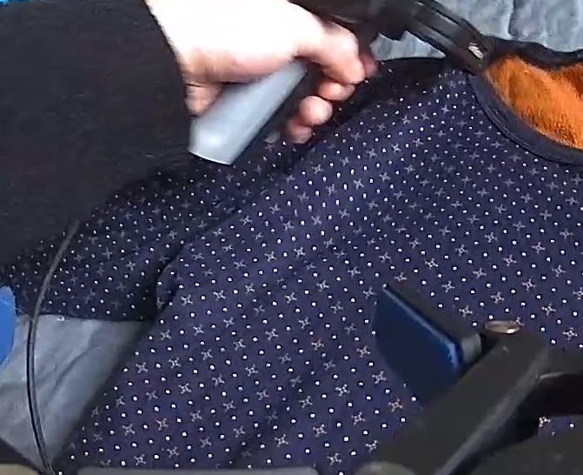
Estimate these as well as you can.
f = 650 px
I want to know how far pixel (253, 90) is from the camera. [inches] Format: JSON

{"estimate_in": 11.9}

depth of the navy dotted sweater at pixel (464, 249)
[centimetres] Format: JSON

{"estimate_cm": 30.2}

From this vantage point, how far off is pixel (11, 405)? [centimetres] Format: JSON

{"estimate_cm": 34.8}

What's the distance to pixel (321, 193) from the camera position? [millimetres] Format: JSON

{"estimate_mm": 351}

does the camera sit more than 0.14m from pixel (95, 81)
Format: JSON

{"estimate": true}

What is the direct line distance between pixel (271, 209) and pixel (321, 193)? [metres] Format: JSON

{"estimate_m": 0.029}

